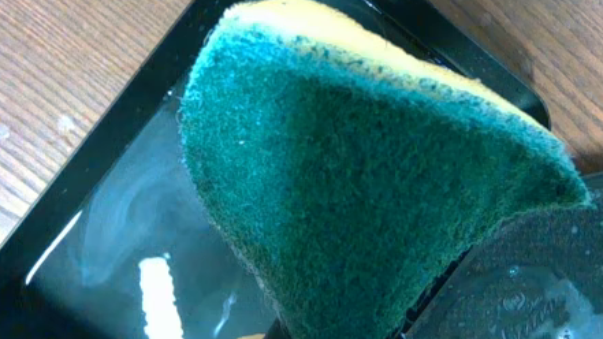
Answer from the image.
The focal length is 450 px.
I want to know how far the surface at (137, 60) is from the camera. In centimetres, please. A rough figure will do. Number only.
26
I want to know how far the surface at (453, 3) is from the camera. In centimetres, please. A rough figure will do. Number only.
26
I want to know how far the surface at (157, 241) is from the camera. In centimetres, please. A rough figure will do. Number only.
26
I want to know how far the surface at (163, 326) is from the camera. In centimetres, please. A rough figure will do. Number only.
26
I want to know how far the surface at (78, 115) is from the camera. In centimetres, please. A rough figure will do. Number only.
26
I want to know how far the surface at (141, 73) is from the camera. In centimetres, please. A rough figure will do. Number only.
22
